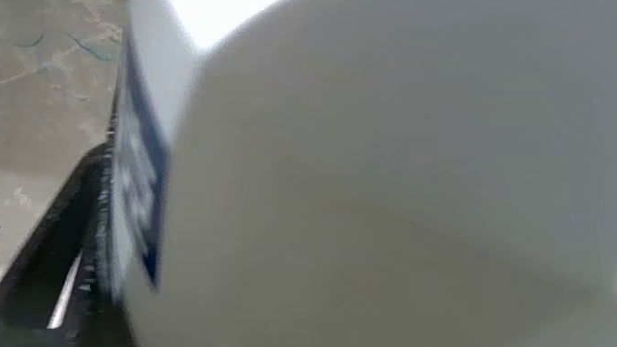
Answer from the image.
How far from the camera would you say the spot at [51, 29] is? No need to be exact.
The spot at [51, 29] sits about 33 centimeters away.
What's the z-distance of the spot at [9, 228] from the camera? No need to be exact.
Its depth is about 26 centimeters.
Measured from the camera, is the spot at [97, 0] farther than the spot at [46, 149]? Answer yes or no.
Yes
Find the distance between the spot at [0, 158] and the camera. No need to be exact.
I'd say 27 centimeters.
how far away is the spot at [1, 75] from the camera in this shot
No need to be exact.
Maybe 30 centimeters.
